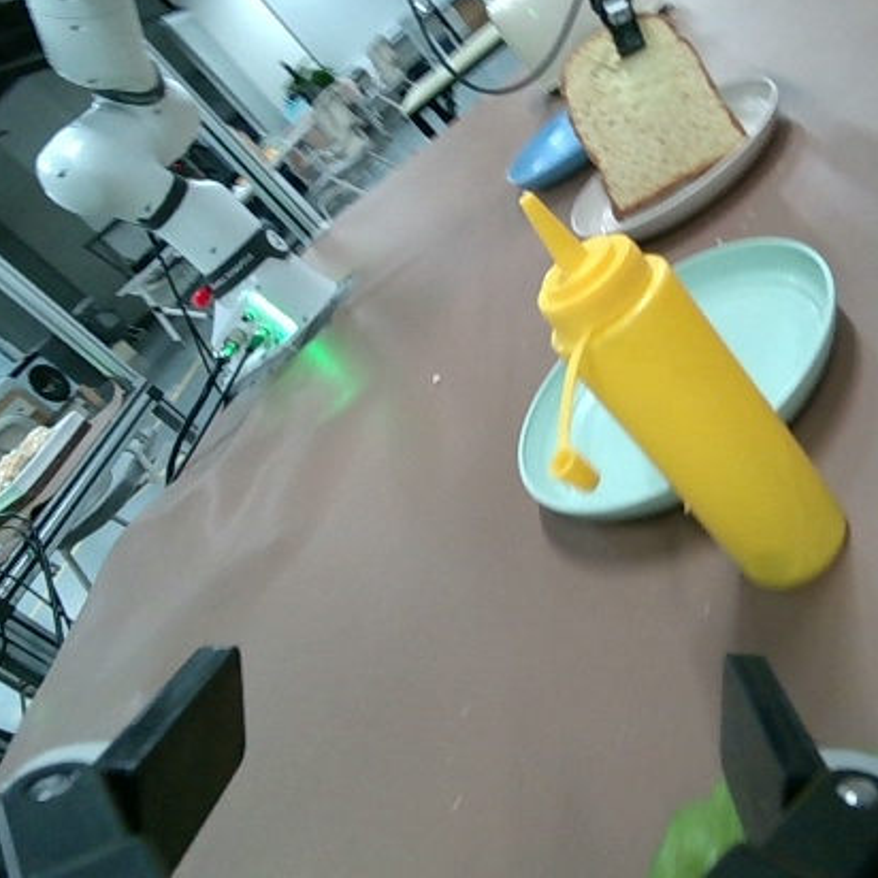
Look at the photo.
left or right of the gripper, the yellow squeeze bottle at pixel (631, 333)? right
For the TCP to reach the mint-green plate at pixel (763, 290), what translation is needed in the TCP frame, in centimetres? right by 13.8; up by 6.9; forward by 31.4
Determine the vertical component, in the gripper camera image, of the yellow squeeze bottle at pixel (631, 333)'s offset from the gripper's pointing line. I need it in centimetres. up by 6.0
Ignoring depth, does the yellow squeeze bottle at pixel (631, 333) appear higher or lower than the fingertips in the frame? higher
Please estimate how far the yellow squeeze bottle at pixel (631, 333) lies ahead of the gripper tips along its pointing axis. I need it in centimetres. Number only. 10.3
